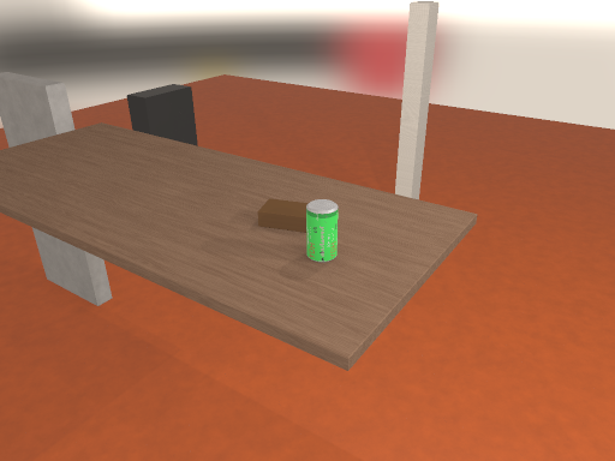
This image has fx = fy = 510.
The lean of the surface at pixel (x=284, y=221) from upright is 1 deg.
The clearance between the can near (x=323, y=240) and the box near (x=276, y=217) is 0.078 m.
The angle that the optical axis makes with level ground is 28 deg.
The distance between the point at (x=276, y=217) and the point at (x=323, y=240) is 0.194 m.
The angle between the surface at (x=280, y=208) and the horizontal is 1 deg.
